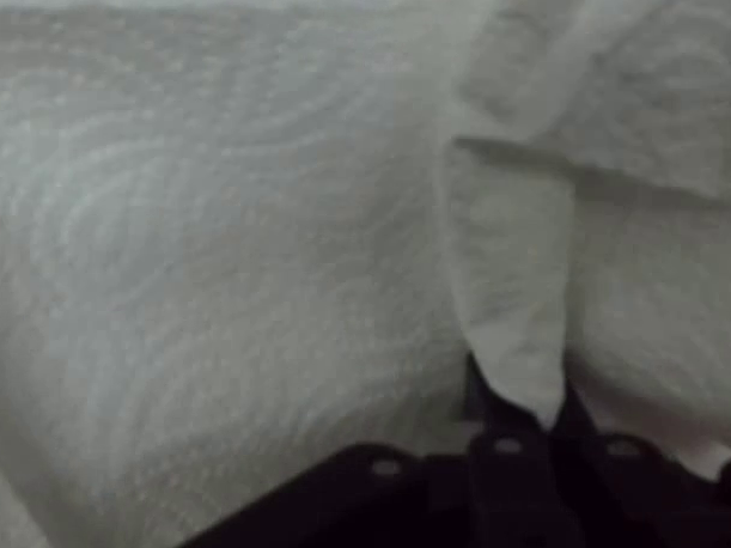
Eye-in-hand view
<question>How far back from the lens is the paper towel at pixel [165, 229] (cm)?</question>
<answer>14.5cm.</answer>
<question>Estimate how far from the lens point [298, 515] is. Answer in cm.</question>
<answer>10.8cm.</answer>
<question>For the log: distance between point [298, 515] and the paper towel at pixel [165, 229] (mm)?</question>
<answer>58mm.</answer>
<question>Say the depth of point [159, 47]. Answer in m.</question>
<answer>0.134m.</answer>
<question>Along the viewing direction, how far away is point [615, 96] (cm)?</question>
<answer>13.4cm.</answer>
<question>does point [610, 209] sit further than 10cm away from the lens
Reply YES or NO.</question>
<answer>YES.</answer>
